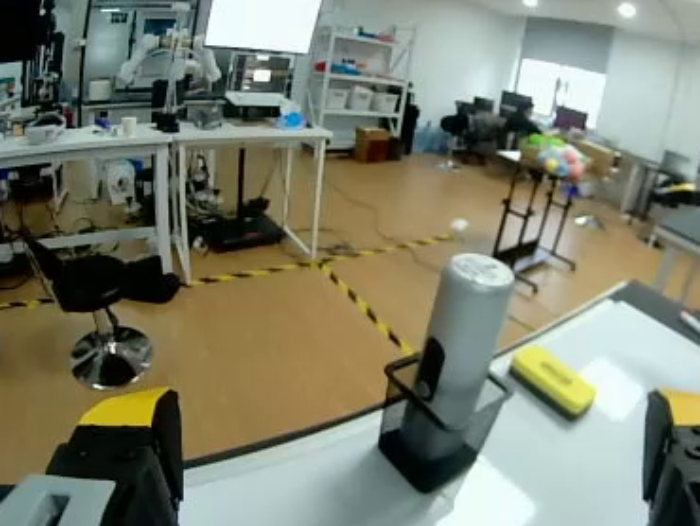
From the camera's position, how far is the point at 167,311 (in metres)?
1.717

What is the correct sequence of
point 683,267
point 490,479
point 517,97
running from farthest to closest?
point 517,97
point 683,267
point 490,479

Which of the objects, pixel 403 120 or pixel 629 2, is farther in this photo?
pixel 403 120

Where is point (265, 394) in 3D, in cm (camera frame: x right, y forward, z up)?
(-31.5, 138.3, -47.6)

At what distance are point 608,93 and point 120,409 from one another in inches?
213.60

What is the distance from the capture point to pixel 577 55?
161.51 inches

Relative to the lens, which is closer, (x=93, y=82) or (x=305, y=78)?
(x=93, y=82)

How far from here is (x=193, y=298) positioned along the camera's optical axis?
1.842m

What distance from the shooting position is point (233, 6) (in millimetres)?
1703

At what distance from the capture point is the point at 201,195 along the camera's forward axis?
2752mm

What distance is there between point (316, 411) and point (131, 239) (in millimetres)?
1648

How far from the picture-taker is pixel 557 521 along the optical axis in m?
0.263

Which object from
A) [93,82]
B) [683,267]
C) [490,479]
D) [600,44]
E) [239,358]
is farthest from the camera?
[600,44]

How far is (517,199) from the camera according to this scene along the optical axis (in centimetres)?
374.5

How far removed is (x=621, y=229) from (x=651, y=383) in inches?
161.28

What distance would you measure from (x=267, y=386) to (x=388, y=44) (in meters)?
4.364

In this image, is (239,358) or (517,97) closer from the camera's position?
(239,358)

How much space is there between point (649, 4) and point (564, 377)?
4450mm

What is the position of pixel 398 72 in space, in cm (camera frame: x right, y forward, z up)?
(57.8, 483.5, 249.9)

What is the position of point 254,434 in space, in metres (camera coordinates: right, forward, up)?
(-0.330, 1.219, -0.565)

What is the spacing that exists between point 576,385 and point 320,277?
5.993 ft

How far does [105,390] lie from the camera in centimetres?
121.8

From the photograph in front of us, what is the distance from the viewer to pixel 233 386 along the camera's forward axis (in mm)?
1392
